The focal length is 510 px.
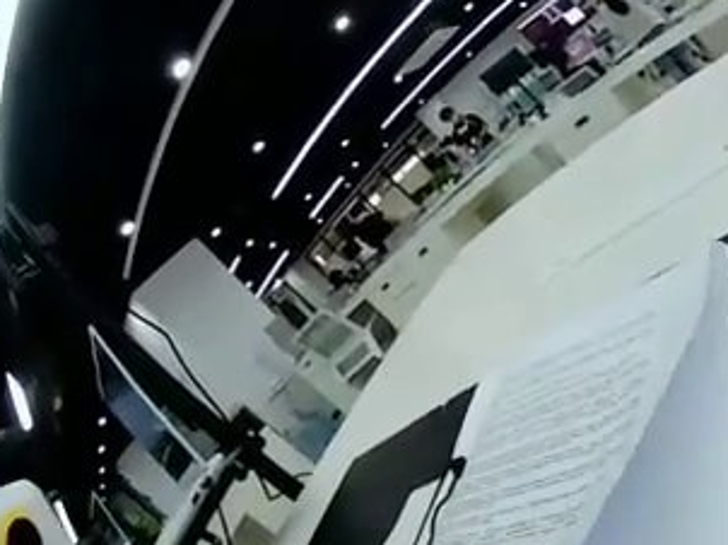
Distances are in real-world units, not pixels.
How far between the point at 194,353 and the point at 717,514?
4.809 metres

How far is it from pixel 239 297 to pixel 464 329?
4.622 metres

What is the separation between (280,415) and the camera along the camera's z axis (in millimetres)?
4365

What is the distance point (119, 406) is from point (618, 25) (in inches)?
175.41

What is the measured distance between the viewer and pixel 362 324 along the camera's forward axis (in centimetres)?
355.9

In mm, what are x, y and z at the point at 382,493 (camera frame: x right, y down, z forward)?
(10, 192, 421)

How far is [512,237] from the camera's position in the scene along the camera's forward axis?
0.837 m

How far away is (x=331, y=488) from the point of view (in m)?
0.581

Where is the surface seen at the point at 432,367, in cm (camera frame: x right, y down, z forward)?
(8.2, 11.5, 60.3)

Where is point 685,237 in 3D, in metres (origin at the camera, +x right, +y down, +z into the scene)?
(0.223, -0.034, 0.311)

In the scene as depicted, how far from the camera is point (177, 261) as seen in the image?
509.7cm

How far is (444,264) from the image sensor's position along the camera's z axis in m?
2.814

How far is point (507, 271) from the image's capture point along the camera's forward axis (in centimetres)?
66.8

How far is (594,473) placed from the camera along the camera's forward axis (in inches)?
7.54

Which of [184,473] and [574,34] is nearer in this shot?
[184,473]

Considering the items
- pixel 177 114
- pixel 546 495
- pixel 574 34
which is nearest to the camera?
pixel 546 495

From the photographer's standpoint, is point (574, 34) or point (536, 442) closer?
point (536, 442)

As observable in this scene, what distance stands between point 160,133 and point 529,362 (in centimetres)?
381.6

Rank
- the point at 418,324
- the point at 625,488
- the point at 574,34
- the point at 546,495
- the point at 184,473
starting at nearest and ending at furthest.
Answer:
the point at 625,488, the point at 546,495, the point at 184,473, the point at 418,324, the point at 574,34

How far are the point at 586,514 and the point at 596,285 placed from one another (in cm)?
24.2

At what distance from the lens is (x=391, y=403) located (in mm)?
638

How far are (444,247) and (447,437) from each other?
7.997 ft

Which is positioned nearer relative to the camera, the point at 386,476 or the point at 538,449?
the point at 538,449
